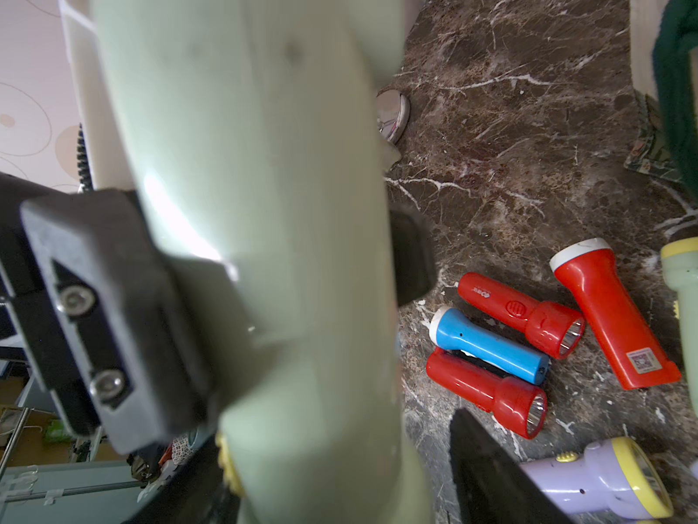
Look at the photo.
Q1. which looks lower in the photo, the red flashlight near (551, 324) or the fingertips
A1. In the photo, the fingertips appear lower than the red flashlight near (551, 324).

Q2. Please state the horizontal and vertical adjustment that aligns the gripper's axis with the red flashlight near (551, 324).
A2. Go 18.3 centimeters to the right and 8.0 centimeters down.

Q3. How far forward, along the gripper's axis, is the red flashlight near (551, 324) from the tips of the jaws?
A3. Roughly 15.3 centimeters ahead of the tips.

